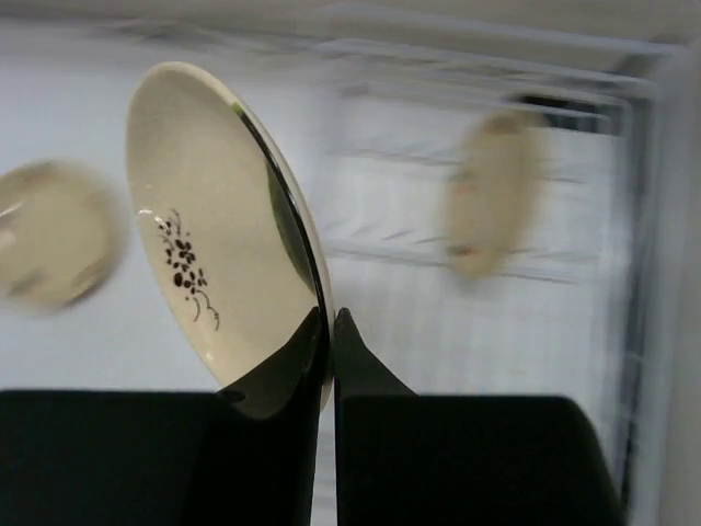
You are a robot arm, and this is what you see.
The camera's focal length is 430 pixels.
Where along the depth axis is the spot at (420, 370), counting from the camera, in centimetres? It's roughly 44 cm from the lens.
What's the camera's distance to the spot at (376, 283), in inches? About 18 in.
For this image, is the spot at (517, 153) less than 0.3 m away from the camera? no
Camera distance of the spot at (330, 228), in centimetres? Roughly 46 cm from the viewpoint.
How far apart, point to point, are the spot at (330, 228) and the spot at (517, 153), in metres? Just about 0.21 m.
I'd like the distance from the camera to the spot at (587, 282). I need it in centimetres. Approximately 44 cm.
